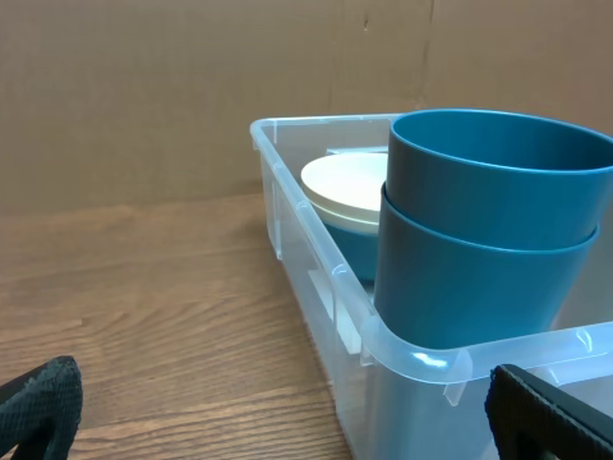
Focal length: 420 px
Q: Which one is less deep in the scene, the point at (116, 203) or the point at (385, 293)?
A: The closer one is the point at (385, 293).
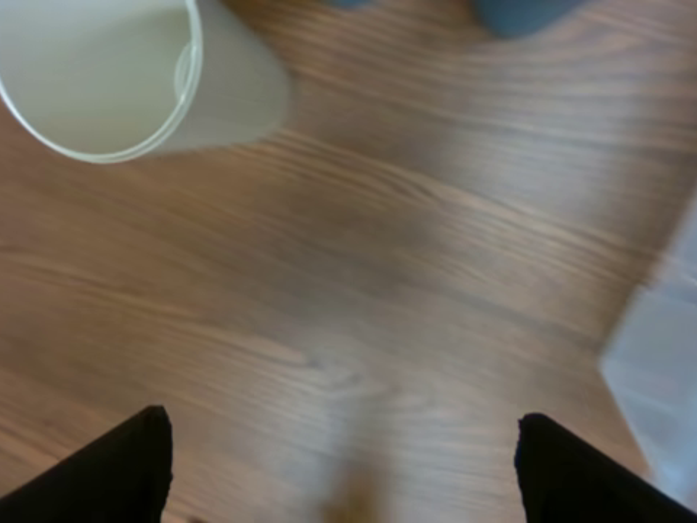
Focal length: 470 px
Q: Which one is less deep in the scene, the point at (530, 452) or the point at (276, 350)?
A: The closer one is the point at (530, 452).
